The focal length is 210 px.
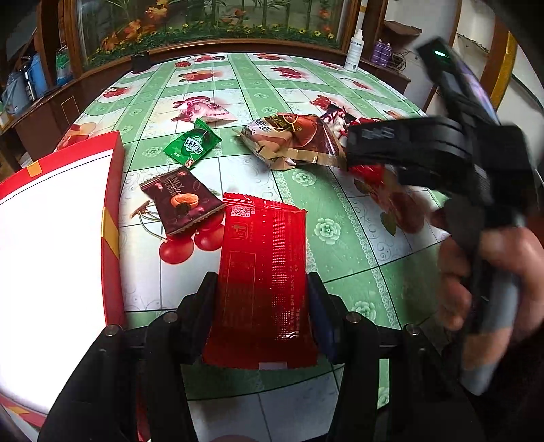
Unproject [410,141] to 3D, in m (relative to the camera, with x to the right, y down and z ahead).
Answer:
(0.081, -0.045, 0.087)

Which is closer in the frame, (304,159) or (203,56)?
(304,159)

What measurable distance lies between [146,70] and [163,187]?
0.54 metres

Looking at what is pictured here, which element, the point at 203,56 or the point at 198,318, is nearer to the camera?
the point at 198,318

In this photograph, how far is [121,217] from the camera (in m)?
0.15

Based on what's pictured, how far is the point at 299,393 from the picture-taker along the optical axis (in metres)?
0.09

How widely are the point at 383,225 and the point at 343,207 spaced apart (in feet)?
0.14

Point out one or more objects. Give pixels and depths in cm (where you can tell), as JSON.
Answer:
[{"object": "red box", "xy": [51, 258]}, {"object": "flat red packet", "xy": [264, 272], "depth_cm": 11.7}]

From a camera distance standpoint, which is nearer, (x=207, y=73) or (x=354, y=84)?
(x=207, y=73)

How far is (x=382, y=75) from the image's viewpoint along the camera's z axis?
106.1 cm

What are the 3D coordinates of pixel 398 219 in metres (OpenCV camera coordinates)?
(0.131, -0.003, 0.171)

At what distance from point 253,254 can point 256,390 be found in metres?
0.08

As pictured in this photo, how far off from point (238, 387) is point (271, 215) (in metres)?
0.11

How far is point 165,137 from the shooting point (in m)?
0.21

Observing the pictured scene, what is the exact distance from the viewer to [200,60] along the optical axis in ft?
1.47

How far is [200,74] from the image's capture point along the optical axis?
35.7 centimetres

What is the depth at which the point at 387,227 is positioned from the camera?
16.4 cm

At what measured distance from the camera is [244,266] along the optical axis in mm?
118
